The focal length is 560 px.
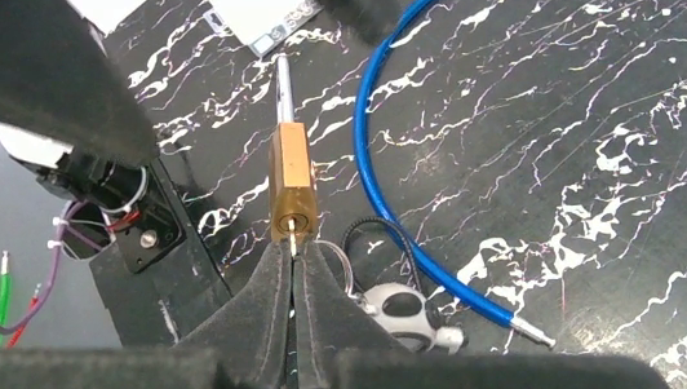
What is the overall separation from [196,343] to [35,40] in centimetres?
11.4

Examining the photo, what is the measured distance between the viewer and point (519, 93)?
49.8 cm

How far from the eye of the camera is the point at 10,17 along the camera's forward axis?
14.5 centimetres

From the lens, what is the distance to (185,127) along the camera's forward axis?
2.049ft

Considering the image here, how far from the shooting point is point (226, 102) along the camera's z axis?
2.026ft

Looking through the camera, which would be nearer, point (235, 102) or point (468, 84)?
point (468, 84)

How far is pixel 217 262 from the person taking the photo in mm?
536

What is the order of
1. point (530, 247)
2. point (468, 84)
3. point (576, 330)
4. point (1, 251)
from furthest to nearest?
point (1, 251), point (468, 84), point (530, 247), point (576, 330)

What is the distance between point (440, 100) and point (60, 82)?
412 millimetres

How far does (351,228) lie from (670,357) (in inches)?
9.75

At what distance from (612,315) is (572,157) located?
0.127m

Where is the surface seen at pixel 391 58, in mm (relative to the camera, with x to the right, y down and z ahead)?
(47, -136, 562)

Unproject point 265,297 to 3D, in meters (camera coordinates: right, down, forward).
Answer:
(-0.014, 0.019, 0.101)

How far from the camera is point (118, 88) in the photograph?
0.166 meters

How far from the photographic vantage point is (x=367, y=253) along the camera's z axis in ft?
1.597

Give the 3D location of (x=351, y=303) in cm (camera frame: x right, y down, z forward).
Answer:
(0.1, 1.9, 10.1)

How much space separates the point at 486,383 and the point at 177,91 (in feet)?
2.192

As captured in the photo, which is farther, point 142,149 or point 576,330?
point 576,330

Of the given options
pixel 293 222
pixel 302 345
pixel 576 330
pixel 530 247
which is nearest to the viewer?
pixel 302 345

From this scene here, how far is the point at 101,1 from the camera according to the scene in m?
0.762

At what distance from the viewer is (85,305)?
1.869ft

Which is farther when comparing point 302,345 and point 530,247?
point 530,247

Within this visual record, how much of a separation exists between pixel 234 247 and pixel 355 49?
0.781ft
